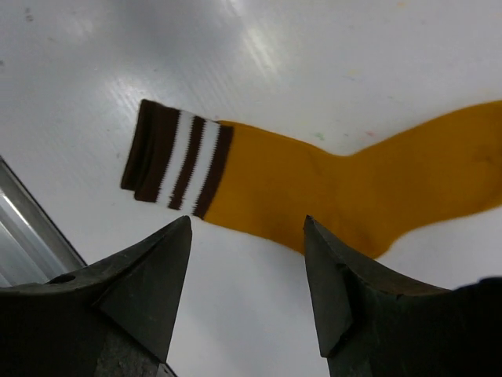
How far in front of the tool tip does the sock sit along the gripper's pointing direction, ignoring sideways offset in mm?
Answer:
Approx. 76 millimetres
